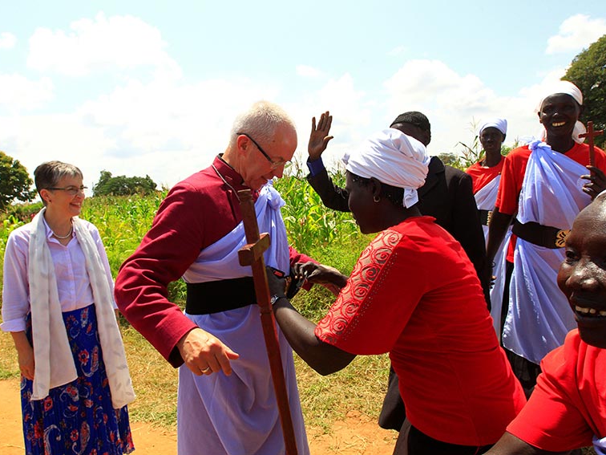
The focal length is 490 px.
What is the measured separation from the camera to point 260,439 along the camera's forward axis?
2.21 m

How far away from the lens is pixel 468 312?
176 cm

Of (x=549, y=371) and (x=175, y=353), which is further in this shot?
(x=175, y=353)

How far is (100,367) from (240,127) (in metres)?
2.23

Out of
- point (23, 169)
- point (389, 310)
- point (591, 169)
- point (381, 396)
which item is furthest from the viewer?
point (23, 169)

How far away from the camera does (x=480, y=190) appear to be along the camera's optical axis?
537cm

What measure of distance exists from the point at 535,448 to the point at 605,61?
27504 mm

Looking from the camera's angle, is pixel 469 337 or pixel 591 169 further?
pixel 591 169

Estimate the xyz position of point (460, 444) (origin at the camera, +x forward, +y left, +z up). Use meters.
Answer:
(1.77, -0.57, -0.79)

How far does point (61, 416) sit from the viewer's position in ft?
10.8

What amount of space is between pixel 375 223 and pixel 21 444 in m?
4.04

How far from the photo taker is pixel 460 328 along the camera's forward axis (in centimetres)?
173

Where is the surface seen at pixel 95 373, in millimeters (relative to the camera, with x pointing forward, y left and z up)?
(3418, 1459, -1027)

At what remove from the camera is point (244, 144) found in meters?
2.23

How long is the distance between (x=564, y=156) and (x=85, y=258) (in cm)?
348

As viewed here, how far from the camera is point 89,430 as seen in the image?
337 centimetres

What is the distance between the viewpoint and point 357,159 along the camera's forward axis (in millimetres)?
1971

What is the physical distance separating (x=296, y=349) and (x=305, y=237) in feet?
18.4

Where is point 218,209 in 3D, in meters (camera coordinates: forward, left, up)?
(2.15, 0.38, 0.08)

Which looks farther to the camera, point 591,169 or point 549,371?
point 591,169

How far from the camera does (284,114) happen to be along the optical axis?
225 centimetres

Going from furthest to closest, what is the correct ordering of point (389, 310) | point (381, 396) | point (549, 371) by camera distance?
1. point (381, 396)
2. point (389, 310)
3. point (549, 371)

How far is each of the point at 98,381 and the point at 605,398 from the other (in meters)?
3.18
